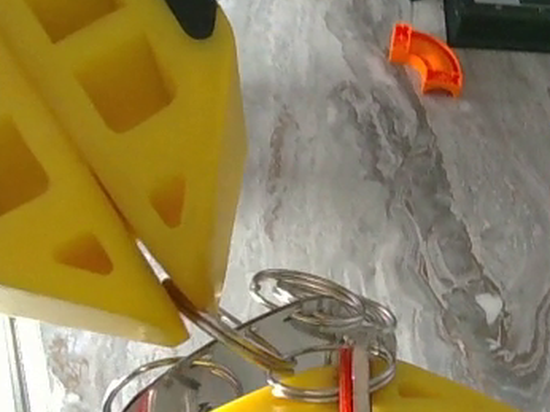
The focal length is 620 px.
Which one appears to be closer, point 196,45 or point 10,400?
point 196,45

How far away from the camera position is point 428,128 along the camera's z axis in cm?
50.7

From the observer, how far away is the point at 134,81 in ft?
0.276

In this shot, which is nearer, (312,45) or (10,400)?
(10,400)

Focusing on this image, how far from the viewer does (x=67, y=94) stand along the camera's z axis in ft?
0.254

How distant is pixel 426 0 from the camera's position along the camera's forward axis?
0.583m

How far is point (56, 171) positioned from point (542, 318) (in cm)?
41.6

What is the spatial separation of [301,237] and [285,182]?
0.050 m

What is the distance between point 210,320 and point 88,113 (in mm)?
31

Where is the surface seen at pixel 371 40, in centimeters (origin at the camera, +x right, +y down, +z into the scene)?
(8.9, -15.2, 55.8)

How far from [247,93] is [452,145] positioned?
0.586 feet

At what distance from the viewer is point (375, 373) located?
87 millimetres

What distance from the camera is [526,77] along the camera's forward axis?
0.531 metres

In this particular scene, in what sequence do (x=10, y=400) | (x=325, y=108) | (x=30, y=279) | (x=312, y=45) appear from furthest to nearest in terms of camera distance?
1. (x=312, y=45)
2. (x=325, y=108)
3. (x=10, y=400)
4. (x=30, y=279)

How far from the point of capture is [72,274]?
0.077 m

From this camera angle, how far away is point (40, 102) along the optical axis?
0.253ft

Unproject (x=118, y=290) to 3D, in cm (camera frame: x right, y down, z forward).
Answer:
(-1.9, 1.0, 7.8)

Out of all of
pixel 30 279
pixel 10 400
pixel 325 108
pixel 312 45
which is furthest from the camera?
pixel 312 45

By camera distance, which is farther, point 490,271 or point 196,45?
point 490,271

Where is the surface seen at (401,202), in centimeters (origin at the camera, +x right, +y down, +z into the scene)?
(9.8, -0.3, 47.3)

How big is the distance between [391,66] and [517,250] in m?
0.199

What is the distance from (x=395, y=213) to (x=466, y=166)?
0.076 meters

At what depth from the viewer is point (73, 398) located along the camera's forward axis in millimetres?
414
